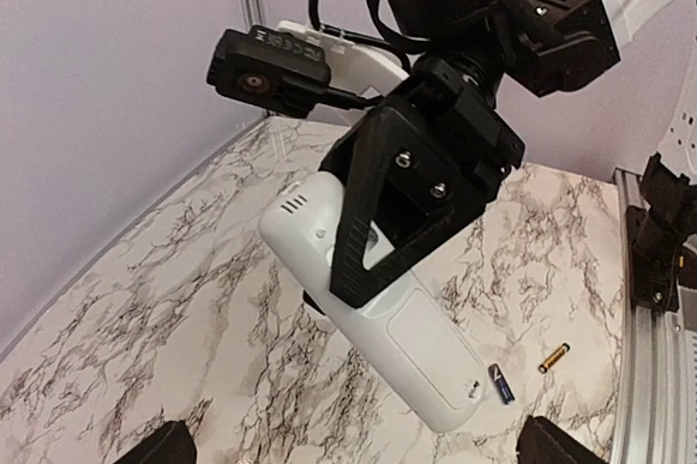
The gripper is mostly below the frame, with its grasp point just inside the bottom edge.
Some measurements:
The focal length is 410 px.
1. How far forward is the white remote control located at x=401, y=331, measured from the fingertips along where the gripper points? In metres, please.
about 0.073 m
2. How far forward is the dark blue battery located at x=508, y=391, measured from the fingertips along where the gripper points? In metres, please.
about 0.194 m
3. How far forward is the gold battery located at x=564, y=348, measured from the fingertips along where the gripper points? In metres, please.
about 0.229 m
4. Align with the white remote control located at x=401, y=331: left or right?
right
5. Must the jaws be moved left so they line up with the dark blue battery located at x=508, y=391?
no
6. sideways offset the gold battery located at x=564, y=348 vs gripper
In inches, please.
right: 8.6 in
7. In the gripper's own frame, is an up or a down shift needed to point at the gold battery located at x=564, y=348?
down
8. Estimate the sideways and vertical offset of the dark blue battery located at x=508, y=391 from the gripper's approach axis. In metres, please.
right: 0.146 m / down: 0.187 m
